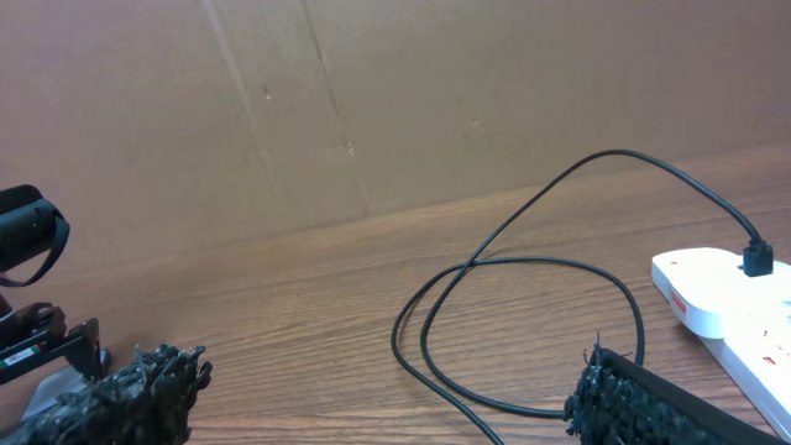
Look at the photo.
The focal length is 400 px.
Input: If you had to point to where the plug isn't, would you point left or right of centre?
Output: left
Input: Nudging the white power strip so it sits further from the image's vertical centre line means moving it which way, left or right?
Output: right
